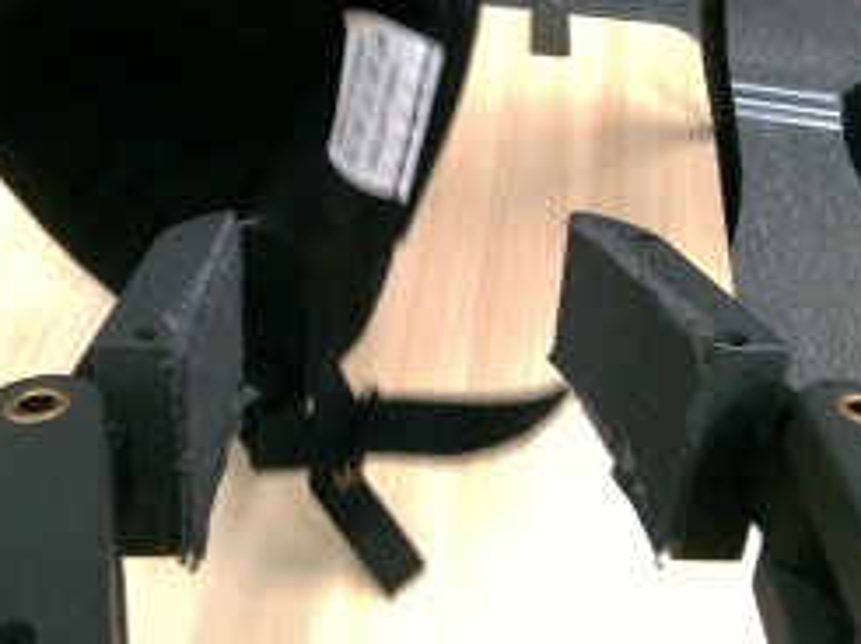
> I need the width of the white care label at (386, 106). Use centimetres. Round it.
roughly 2 centimetres
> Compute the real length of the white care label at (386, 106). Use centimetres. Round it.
roughly 4 centimetres
